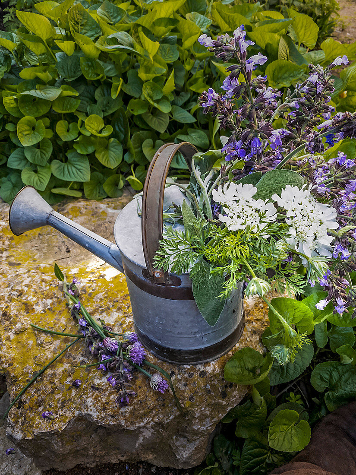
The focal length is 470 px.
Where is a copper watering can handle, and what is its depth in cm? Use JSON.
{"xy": [157, 203], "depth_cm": 44.8}
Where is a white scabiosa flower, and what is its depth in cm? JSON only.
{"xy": [307, 222], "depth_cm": 40.5}
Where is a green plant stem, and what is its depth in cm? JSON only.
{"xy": [38, 375], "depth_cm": 61.9}
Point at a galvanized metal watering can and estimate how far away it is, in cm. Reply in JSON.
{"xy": [143, 280], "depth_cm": 50.9}
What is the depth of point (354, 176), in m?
0.434
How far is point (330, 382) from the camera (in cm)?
64.3
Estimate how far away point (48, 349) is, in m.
0.655
